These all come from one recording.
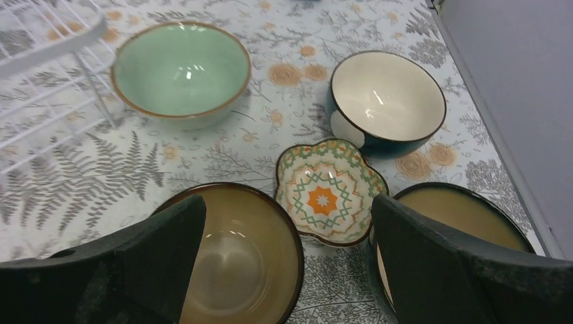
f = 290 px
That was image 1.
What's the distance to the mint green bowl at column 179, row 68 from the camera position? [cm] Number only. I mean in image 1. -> 29.9
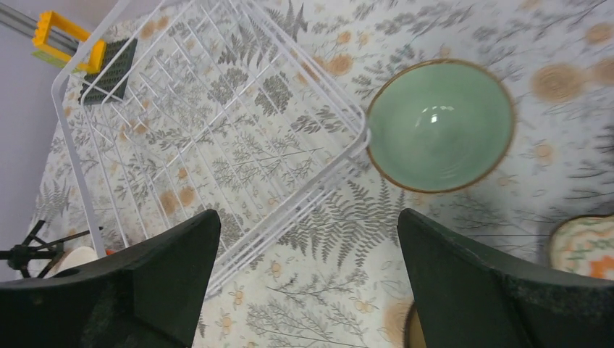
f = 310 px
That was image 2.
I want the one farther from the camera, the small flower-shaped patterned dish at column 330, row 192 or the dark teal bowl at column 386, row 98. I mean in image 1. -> dark teal bowl
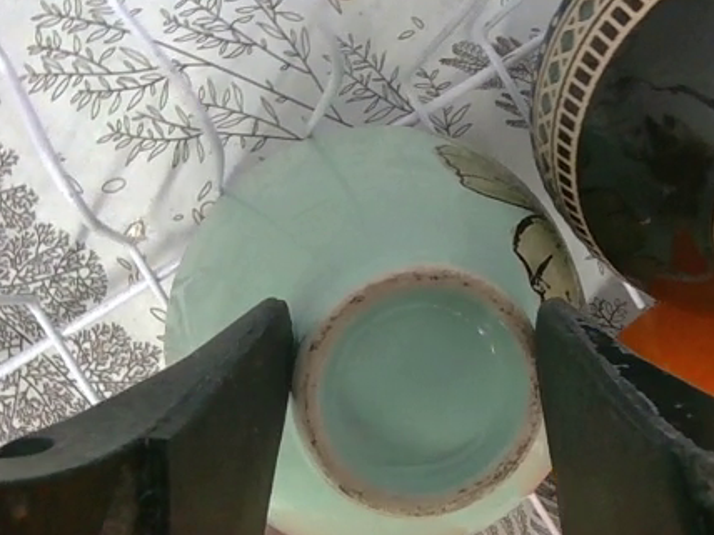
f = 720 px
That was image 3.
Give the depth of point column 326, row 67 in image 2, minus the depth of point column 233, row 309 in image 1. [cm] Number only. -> 18.0
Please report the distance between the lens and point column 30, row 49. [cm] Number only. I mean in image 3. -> 22.6
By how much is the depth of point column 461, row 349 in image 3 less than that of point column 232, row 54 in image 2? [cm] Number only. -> 33.1
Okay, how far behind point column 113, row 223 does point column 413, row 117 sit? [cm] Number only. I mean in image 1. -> 5.4
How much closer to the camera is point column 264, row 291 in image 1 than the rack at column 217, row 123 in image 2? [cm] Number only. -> 25.3
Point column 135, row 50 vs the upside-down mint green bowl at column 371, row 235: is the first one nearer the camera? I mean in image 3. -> nope
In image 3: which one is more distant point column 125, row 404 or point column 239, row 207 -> point column 239, row 207
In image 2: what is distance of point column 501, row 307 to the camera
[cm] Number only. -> 6.9
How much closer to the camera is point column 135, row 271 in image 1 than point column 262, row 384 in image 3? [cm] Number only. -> 3.7
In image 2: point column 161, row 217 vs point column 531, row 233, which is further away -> point column 161, row 217
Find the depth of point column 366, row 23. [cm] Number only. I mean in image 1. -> 42.8
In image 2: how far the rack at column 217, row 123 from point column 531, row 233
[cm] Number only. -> 40.0
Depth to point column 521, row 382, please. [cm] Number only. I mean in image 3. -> 14.8
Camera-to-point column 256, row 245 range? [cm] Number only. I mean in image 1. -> 22.8
